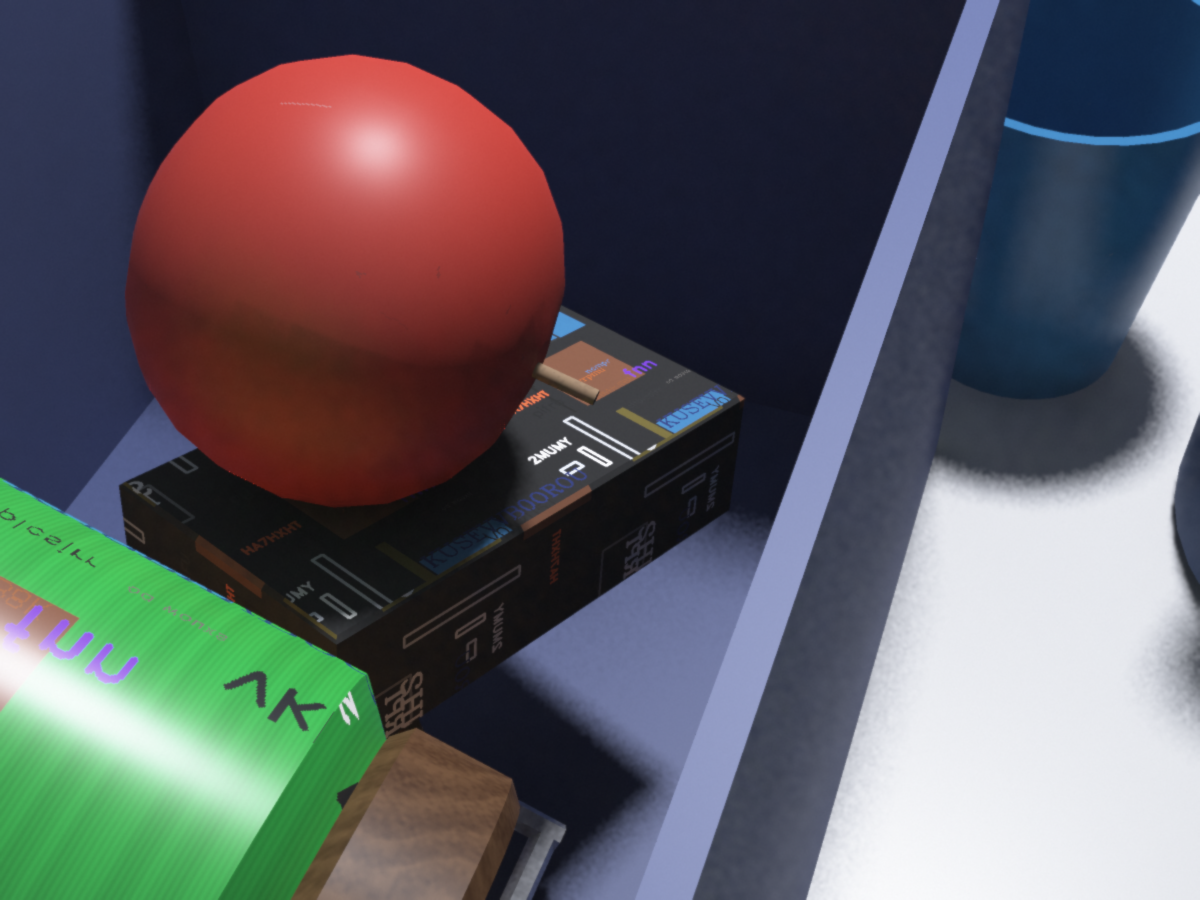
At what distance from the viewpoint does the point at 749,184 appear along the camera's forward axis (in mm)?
360

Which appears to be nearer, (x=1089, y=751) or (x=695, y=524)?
(x=695, y=524)

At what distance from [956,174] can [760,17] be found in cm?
11.5

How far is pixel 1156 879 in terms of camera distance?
1.039 ft

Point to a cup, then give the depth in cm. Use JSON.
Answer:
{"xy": [1081, 193], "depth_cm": 35.2}

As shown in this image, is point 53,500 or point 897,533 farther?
point 53,500

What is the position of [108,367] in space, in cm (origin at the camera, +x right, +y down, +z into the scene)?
(-12.1, -2.0, 38.7)

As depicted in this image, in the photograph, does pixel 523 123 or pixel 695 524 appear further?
pixel 523 123

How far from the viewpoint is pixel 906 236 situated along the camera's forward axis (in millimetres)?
189

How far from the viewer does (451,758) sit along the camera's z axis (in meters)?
0.154

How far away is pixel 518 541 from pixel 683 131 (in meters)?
0.141

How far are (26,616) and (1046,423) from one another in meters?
0.315

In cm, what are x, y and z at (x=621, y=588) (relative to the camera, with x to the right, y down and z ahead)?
(0.5, 3.2, 36.6)

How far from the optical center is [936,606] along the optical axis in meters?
0.365

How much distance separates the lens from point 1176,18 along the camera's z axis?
1.265 feet

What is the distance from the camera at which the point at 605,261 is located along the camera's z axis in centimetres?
39.1

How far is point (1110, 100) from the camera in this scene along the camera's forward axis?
0.408m

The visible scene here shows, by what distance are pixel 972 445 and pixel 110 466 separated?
21.7 centimetres
